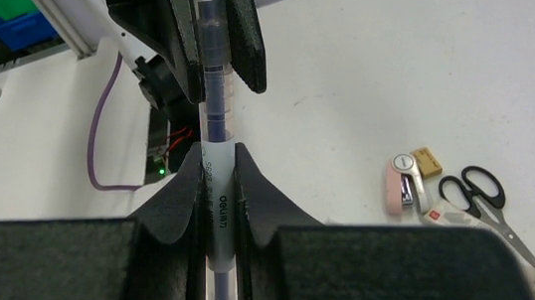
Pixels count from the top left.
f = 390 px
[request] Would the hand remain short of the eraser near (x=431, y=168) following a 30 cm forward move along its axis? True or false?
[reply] false
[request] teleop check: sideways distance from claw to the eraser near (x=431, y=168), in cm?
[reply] right: 23.1
